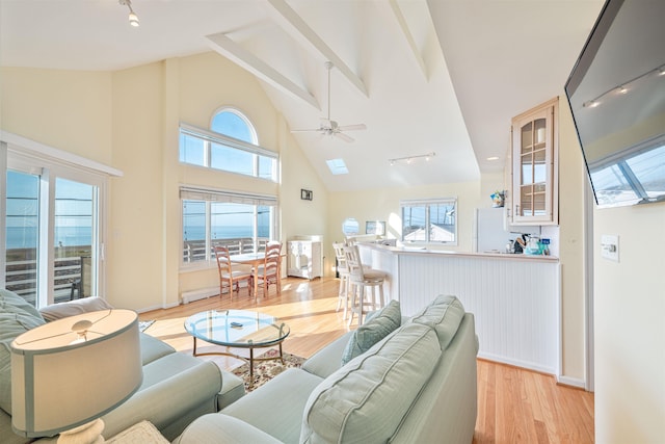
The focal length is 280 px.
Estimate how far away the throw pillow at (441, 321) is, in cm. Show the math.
Edges: (408, 322), (465, 311)
True size: about 28.3 cm
Size in pixels = sqrt((465 - 408)^2 + (322 - 311)^2) = 58 px
Depth = focal length * true size / size in pixels = 280 * 28.3 / 58 = 136.6 cm
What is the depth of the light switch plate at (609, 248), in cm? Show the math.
Edges: (609, 234), (609, 260)
True size: about 11.2 cm
Size in pixels = 260 - 234 = 26 px
Depth = focal length * true size / size in pixels = 280 * 11.2 / 26 = 120.6 cm
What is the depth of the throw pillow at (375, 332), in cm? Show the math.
Edges: (341, 358), (401, 314)
True size: about 34.7 cm
Size in pixels = sqrt((401 - 341)^2 + (358 - 314)^2) = 74 px
Depth = focal length * true size / size in pixels = 280 * 34.7 / 74 = 131.3 cm
